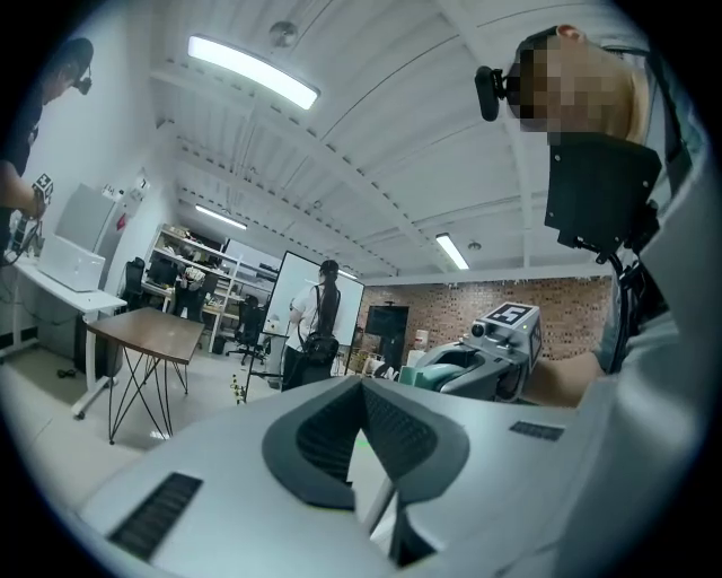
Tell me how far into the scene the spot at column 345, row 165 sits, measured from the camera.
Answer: 245.5cm.
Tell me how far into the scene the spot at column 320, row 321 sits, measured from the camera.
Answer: 172.4cm.
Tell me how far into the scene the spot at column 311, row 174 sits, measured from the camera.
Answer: 286.6cm.
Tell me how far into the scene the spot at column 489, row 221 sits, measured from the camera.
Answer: 301.0cm.
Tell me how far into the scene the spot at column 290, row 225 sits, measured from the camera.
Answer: 501.4cm.
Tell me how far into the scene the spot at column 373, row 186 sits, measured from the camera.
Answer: 289.2cm.
